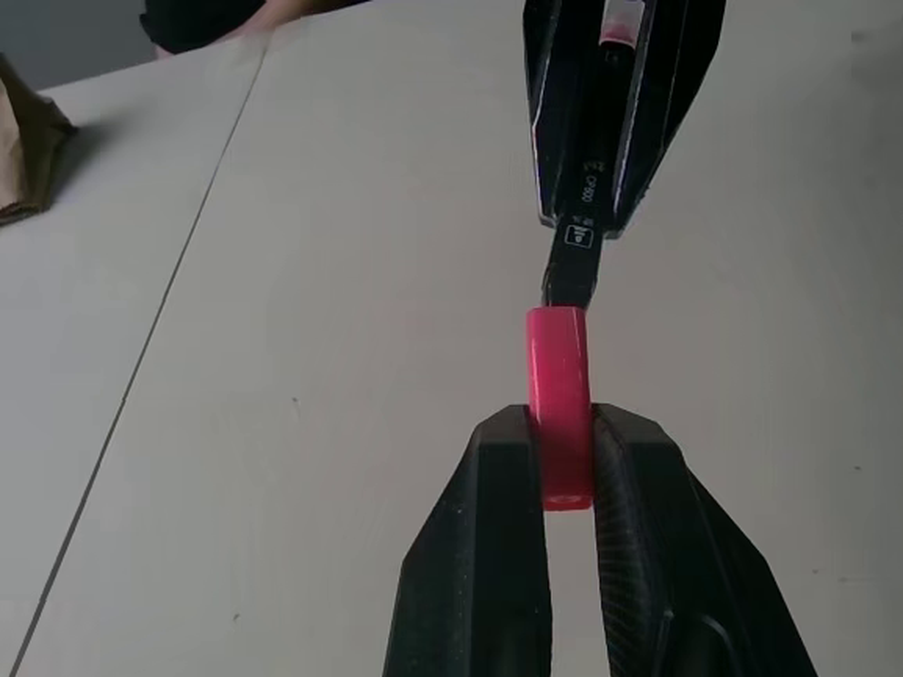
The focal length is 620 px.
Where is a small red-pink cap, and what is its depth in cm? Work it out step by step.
Location: (559, 399)
Opposite edges: (553, 307), (566, 510)
Size in pixels = √((566 − 553)² + (510 − 307)²) = 203 px
True size ≈ 3.2 cm
Depth = focal length × true size / size in pixels = 620 × 3.2 / 203 = 9.8 cm
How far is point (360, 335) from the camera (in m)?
0.221
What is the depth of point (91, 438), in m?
0.215
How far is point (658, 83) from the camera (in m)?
0.113
